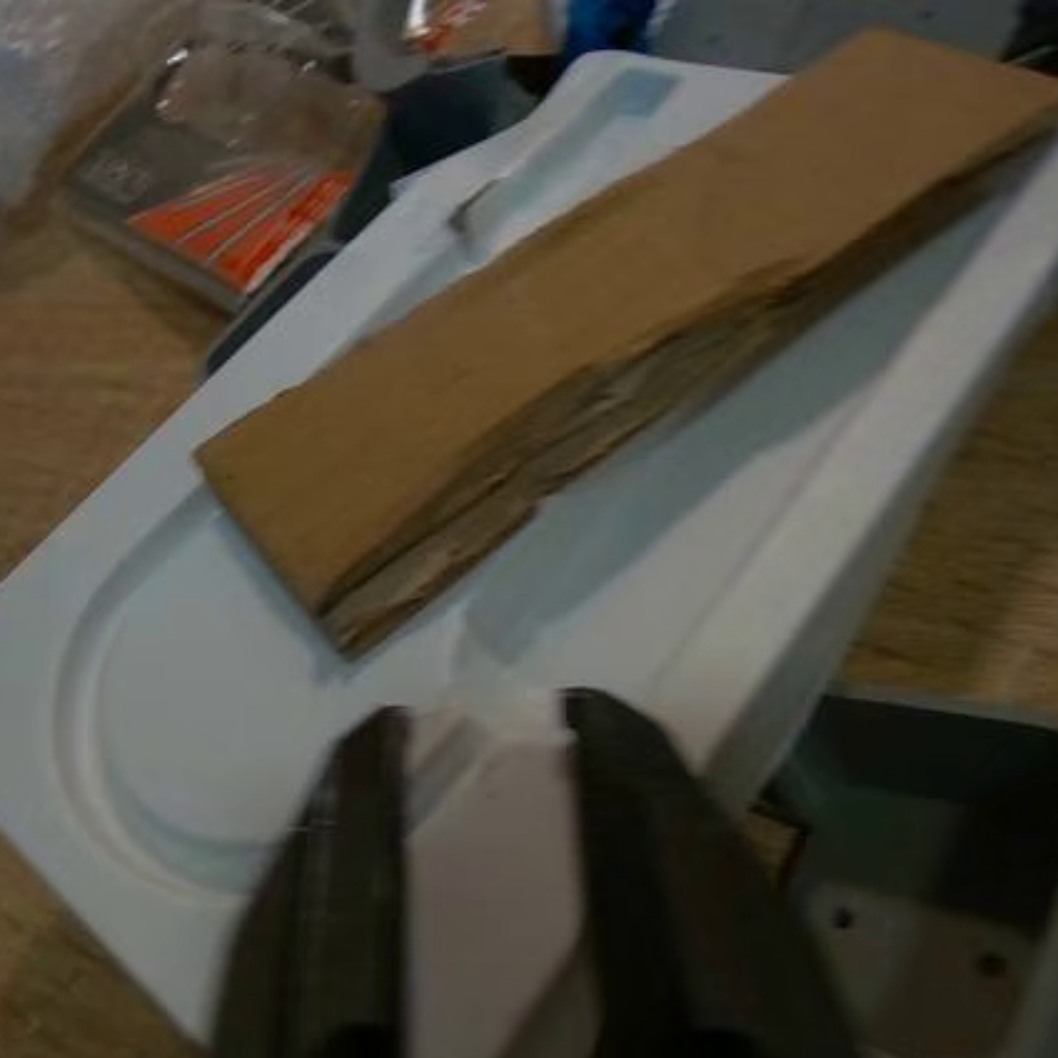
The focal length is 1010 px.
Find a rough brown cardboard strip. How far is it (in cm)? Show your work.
Pixel: (607, 328)
Edge pixels: (268, 560), (956, 56)
Size in the image = sqrt((956 - 268)^2 + (560 - 56)^2) = 853 px
True size ≈ 13.8 cm
Distance from the camera = focal length * true size / size in the image = 1010 * 13.8 / 853 = 16.3 cm
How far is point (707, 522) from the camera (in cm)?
13.0
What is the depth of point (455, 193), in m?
0.195
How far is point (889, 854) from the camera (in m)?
0.154
